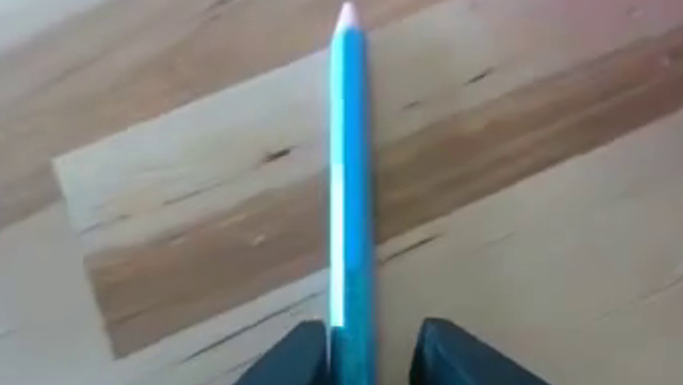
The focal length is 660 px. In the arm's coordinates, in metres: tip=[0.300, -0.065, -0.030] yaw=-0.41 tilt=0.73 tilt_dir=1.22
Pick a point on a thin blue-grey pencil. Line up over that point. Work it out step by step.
Thin blue-grey pencil: pixel (347, 238)
Spot straight below the gripper: (387, 357)
Gap right in the picture ≈ -0.006 m
Gap up in the picture ≈ 0.013 m
Picture right, in the arm's axes = (cos(yaw), sin(yaw)) = (cos(-0.41), sin(-0.41)) = (0.917, -0.399)
Picture up, in the arm's axes = (-sin(yaw), cos(yaw)) = (0.399, 0.917)
Move = gap right * picture right + gap up * picture up = -0.006 * (0.917, -0.399) + 0.013 * (0.399, 0.917) = (0.000, 0.014) m
Goal = tip + move = (0.300, -0.065) + (0.000, 0.014) = (0.300, -0.051) m
Distance to move = sqrt(0.000^2 + 0.014^2) = 0.014 m
Lined up to begin with (within 0.02 m)? 0.014 < 0.02, so yes
